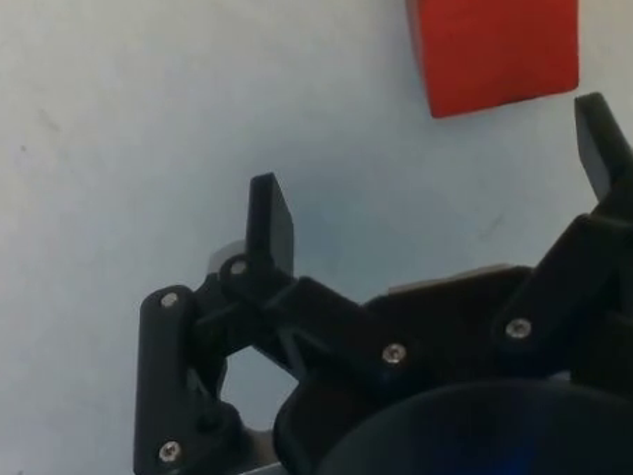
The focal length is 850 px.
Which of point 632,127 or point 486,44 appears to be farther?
point 632,127

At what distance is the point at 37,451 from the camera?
0.465m

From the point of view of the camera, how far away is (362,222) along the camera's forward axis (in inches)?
14.79

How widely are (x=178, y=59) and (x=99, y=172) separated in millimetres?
62

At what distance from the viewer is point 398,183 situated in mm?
364

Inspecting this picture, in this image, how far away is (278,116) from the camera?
1.116ft

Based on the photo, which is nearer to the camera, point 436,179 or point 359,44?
point 359,44

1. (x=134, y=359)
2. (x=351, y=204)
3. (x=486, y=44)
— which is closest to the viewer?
(x=486, y=44)

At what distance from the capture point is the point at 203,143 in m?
0.346

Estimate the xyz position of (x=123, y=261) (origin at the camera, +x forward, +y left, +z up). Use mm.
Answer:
(383, 87, -11)

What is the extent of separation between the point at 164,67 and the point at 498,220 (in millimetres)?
159

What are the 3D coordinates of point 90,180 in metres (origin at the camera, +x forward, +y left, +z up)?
(0.355, 0.094, 0.023)

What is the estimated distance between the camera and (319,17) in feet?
1.035

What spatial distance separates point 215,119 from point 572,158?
0.149 m

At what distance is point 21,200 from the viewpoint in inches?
14.19

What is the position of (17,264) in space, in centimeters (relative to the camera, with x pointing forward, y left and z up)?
(38.2, 13.3, -1.2)

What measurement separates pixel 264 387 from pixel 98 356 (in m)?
0.085

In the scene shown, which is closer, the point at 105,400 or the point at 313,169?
the point at 313,169

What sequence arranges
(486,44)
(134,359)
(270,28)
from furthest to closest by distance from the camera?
1. (134,359)
2. (270,28)
3. (486,44)

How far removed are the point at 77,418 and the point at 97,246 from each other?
0.395 feet

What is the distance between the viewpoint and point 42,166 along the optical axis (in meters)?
0.350

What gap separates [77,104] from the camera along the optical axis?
333mm

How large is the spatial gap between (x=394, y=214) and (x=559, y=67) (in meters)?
0.116
